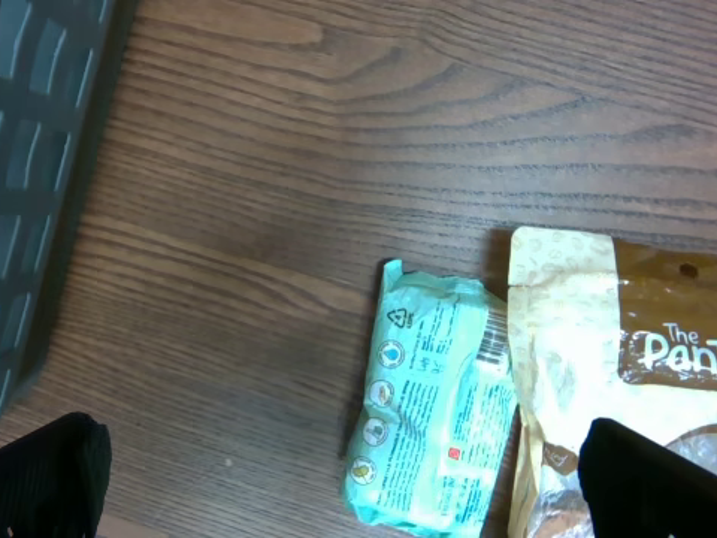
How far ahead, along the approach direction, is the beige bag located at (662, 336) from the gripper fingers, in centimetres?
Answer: 9.6 centimetres
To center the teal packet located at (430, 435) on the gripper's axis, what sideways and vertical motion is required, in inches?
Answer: right by 1.7 inches, down by 3.8 inches
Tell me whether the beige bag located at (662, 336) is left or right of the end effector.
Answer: right
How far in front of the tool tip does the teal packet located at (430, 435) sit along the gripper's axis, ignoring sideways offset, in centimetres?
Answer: 9.8 centimetres
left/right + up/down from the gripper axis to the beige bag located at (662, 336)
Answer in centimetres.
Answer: right by 13.4 centimetres, down by 4.0 centimetres
